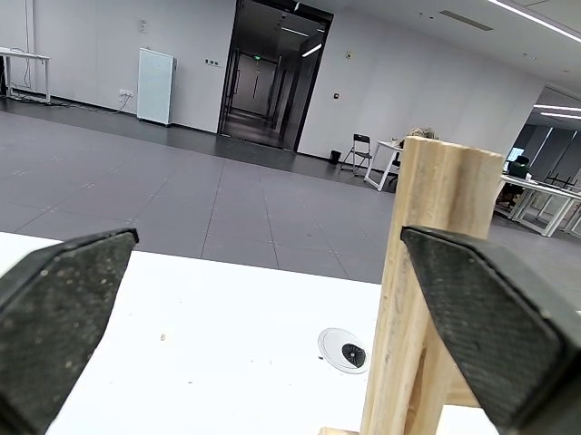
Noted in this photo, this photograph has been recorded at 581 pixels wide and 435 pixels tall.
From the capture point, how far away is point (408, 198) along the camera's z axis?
10.9cm

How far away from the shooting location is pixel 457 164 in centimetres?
9.9

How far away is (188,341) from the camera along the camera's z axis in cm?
26.8

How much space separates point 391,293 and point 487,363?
7.1 centimetres

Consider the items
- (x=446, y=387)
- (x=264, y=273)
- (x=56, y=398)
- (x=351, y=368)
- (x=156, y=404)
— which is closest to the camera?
(x=56, y=398)

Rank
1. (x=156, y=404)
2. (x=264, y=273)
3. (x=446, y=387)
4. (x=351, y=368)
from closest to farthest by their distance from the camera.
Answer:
(x=446, y=387)
(x=156, y=404)
(x=351, y=368)
(x=264, y=273)

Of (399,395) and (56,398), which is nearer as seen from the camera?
(56,398)

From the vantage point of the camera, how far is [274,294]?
36.5cm

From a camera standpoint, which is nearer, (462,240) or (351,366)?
(462,240)

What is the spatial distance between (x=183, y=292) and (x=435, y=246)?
0.306 meters

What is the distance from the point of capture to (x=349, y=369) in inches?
11.15

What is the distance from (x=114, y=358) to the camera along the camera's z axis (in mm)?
235

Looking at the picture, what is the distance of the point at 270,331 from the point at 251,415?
0.092 metres

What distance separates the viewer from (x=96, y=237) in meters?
0.078

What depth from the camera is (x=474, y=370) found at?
0.212 ft

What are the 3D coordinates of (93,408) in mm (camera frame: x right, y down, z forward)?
(-136, 133, 197)

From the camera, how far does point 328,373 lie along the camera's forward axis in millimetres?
274

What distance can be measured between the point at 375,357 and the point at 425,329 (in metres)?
0.047

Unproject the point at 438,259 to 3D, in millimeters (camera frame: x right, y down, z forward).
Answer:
(44, 10, 79)

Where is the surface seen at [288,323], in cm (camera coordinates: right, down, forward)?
(0.6, 11.6, 32.3)

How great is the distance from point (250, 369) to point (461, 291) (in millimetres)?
235

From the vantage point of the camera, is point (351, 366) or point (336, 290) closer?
point (351, 366)

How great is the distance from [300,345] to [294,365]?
0.027 meters
